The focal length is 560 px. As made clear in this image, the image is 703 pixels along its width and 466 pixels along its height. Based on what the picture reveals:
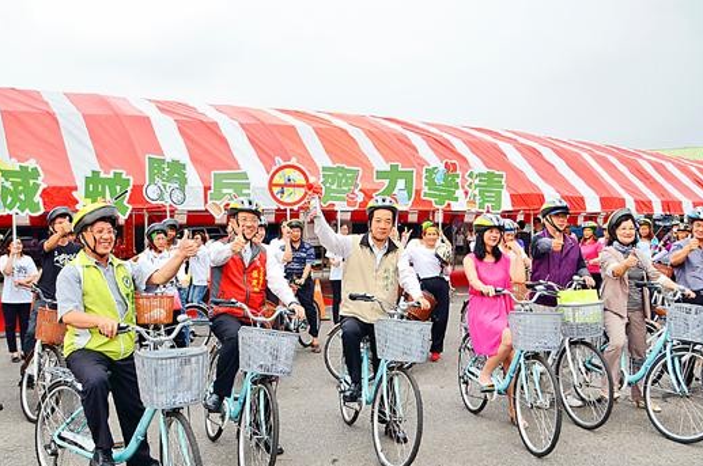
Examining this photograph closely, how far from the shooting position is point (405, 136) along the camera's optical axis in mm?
18553

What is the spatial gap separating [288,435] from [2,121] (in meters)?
11.5

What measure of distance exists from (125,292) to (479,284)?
117 inches

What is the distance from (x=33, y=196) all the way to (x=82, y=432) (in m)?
8.64

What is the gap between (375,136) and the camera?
17922 millimetres

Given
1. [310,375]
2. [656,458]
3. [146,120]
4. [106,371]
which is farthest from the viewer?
[146,120]

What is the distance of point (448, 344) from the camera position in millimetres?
9084

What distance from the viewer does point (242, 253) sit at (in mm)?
4614

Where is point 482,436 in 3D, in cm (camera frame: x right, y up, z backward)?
(116, -181, -494)

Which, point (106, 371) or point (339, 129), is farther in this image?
point (339, 129)

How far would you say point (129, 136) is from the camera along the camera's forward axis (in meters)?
14.1

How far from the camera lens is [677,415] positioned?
490 cm

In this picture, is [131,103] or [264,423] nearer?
[264,423]

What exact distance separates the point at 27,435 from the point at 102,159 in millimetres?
9400

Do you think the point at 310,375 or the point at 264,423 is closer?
the point at 264,423

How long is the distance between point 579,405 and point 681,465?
1291 mm

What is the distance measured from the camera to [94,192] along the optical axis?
1201cm

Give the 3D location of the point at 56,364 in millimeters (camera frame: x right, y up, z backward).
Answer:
(-2852, -1275, -5319)

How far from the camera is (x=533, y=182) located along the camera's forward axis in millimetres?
18705

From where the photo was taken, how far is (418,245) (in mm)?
8502

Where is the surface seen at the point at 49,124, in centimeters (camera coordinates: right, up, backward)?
(-723, 261, -1332)

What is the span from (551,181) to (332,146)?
7.89 meters

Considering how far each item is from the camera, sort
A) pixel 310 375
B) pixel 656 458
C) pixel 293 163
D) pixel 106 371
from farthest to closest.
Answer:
1. pixel 310 375
2. pixel 293 163
3. pixel 656 458
4. pixel 106 371
